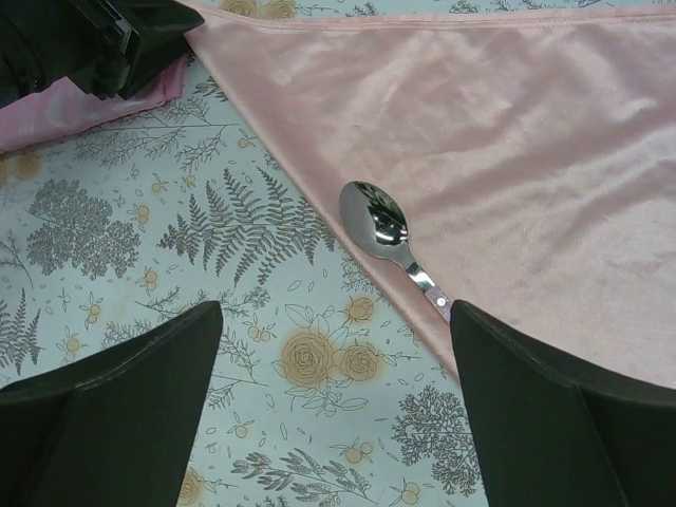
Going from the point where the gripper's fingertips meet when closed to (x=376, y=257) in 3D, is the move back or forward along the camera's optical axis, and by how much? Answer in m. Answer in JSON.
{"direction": "forward", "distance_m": 0.167}

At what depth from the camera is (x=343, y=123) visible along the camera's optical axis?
0.338 m

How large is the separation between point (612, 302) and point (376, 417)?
183 mm

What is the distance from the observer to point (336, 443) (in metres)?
0.306

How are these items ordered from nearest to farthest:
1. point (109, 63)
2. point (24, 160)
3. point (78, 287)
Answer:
point (109, 63) → point (78, 287) → point (24, 160)

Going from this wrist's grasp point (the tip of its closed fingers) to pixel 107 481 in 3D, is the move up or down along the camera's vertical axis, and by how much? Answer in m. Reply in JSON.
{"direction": "down", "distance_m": 0.023}

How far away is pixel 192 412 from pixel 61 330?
0.318 meters

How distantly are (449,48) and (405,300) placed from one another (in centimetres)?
20.4

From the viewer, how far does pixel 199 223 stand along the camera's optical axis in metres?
0.353

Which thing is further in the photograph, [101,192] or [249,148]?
[101,192]

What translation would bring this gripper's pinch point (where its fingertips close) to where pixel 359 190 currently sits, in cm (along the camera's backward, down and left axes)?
(-15.3, -6.8, -1.7)

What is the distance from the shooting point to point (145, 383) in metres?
0.092

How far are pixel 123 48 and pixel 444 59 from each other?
0.789 feet

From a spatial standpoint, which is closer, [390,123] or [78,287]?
[390,123]

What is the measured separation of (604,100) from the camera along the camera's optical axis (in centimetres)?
30.0

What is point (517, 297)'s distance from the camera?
29.4cm

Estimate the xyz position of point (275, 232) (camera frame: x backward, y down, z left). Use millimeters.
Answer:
(-338, -21, 51)

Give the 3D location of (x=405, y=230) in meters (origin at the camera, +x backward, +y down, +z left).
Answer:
(-0.303, -0.020, -0.048)

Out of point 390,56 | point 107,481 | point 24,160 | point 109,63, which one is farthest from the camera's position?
point 24,160

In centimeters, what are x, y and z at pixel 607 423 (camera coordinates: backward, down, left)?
(-6.2, 2.5, -4.1)

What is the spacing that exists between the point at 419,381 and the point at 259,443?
0.132m

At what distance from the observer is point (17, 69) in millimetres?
258

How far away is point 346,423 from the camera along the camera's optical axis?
30.7cm

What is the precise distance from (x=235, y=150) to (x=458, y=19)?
213mm

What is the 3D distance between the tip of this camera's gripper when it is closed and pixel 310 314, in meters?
0.177

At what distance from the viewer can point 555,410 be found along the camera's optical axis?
7.7cm

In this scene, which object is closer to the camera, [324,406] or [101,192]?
[324,406]
